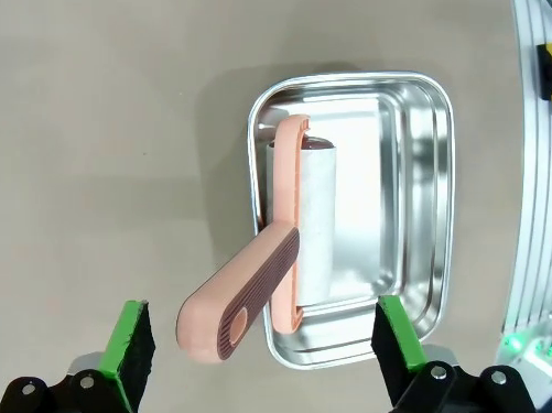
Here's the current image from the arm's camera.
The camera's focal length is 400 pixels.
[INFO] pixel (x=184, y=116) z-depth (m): 0.25
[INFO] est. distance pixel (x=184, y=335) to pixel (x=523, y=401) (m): 0.10
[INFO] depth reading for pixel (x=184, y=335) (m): 0.12
